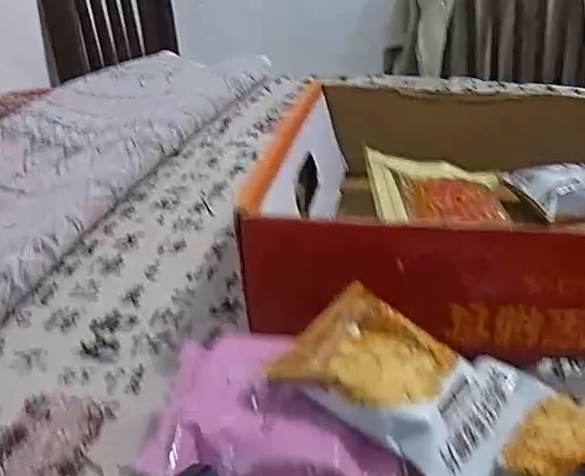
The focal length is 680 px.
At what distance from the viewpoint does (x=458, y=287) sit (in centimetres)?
26.9

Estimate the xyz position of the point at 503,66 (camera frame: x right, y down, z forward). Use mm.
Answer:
(462, -393, 1442)

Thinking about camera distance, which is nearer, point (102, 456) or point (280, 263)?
point (102, 456)

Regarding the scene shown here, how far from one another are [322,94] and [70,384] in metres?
0.268

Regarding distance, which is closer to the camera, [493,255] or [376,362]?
[376,362]

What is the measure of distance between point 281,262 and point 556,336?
0.121m

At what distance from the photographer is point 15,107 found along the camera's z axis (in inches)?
31.28

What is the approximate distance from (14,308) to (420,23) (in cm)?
126.3

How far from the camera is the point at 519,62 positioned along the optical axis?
56.21 inches

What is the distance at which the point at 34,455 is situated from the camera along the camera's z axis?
0.840 ft

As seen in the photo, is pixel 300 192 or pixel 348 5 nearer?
pixel 300 192

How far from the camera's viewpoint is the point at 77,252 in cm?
41.9

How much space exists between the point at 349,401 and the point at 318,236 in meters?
0.086

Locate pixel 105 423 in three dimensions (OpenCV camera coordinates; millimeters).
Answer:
(-81, 76, 273)

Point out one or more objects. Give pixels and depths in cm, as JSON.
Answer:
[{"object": "red box", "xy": [526, 295], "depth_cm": 26.5}, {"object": "snack packs", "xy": [408, 386], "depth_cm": 20.4}]

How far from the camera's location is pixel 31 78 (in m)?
0.951

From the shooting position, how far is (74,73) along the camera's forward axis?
1013 millimetres

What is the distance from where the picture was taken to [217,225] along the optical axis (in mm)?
437
